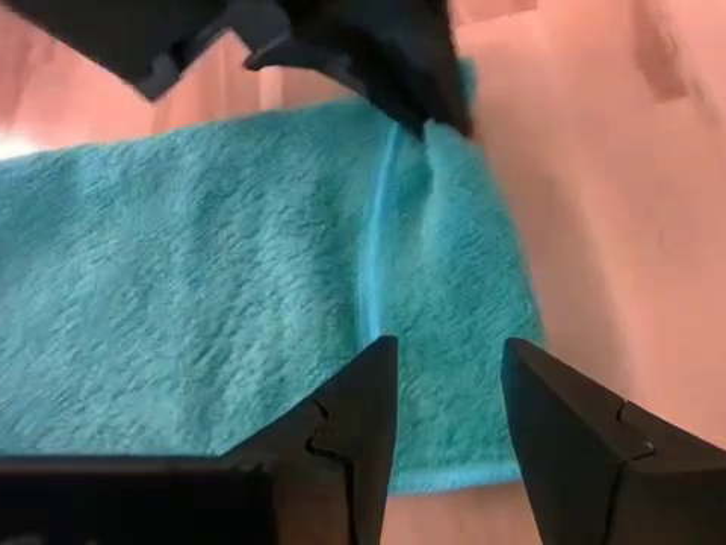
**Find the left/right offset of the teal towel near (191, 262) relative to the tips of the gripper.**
0.09 m to the left

